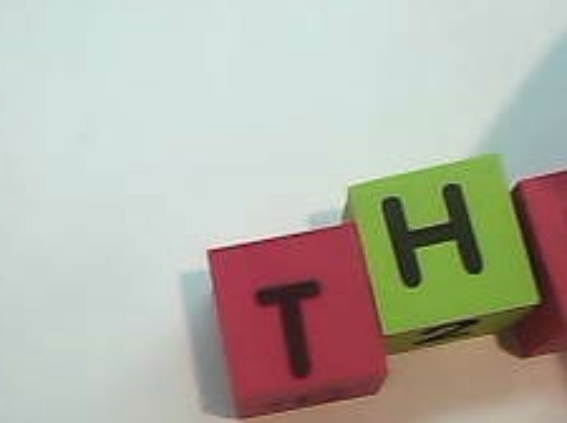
[request] the red block at (298,315), width
[reply] 49 millimetres
[request] Tell me the distance between the camera and the red block at (298,315).
[reply] 365 millimetres
